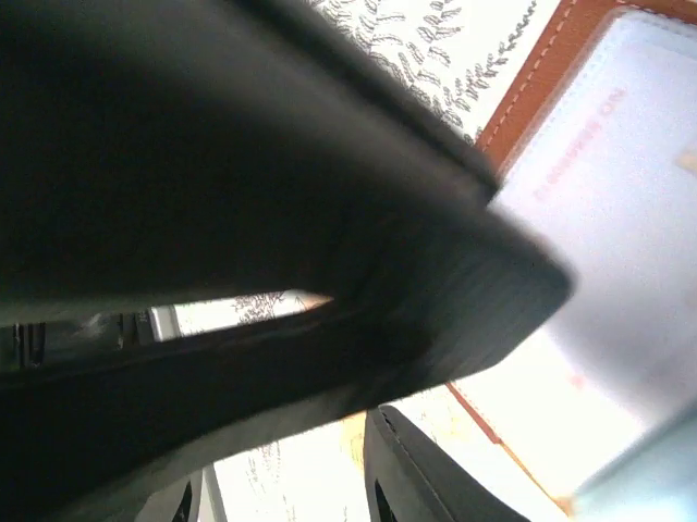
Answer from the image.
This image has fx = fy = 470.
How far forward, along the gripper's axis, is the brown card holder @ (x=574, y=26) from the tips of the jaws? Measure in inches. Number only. 2.4
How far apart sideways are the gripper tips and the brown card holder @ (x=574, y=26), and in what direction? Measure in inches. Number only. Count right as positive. 2.8
